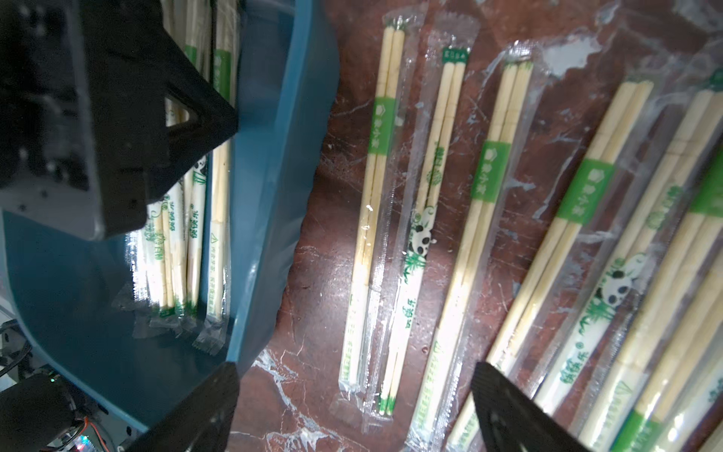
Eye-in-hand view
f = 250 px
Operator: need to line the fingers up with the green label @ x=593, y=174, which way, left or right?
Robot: right
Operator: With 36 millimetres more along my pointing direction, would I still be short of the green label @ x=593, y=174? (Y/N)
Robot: Y
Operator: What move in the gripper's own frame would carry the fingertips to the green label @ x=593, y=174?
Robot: right: 106 millimetres, then up: 57 millimetres, then forward: 49 millimetres
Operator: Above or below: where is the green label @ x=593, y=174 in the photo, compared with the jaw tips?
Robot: above
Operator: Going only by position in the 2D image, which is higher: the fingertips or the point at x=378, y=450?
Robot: the fingertips
